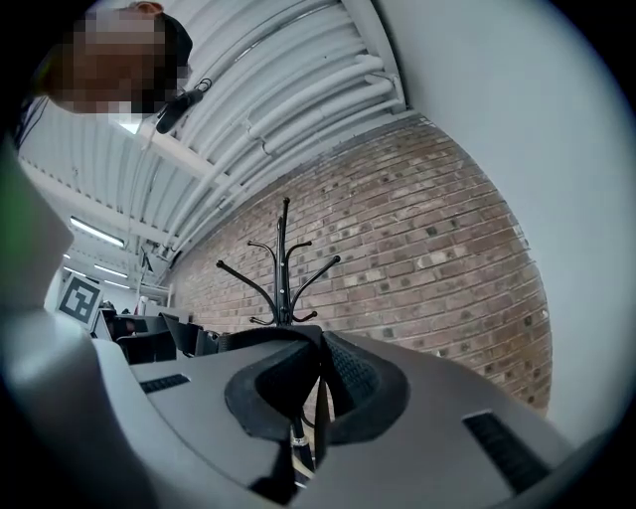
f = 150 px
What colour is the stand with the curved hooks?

The stand is black.

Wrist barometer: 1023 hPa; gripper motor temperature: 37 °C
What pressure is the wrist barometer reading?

The wrist barometer reads 1023 hPa.

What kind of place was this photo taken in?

An indoor office-like room

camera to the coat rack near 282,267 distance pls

approx. 0.470 m

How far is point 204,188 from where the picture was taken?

approx. 1.113 m

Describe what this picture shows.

A wide-angle view past a grey gripper with dark fingertips shows a coat stand by a brick wall, a white ceiling with pipes, and a person with a blurred face at the upper left.

